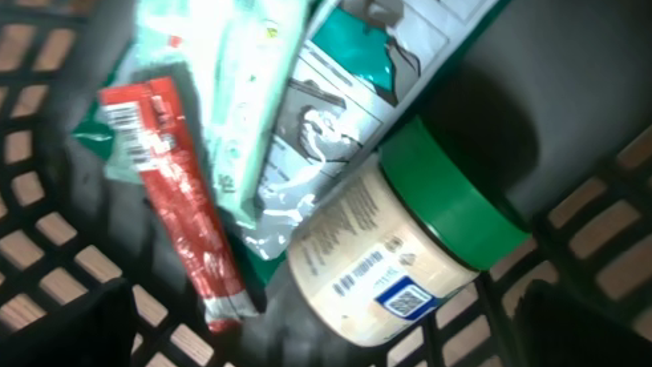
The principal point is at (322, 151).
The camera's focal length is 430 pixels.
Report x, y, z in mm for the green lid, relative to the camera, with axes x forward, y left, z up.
(152, -52, -27)
